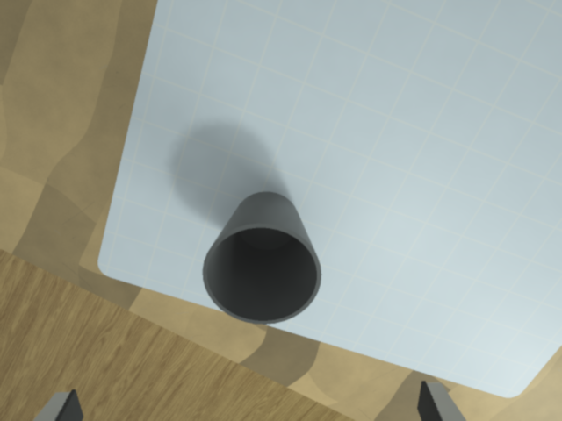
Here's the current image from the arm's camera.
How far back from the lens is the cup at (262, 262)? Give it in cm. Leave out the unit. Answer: 35.5
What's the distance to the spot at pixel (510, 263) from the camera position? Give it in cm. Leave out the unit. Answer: 37.9
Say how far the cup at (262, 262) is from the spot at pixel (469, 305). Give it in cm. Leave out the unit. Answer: 20.3
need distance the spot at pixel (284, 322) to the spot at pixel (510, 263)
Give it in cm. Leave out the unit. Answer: 21.4
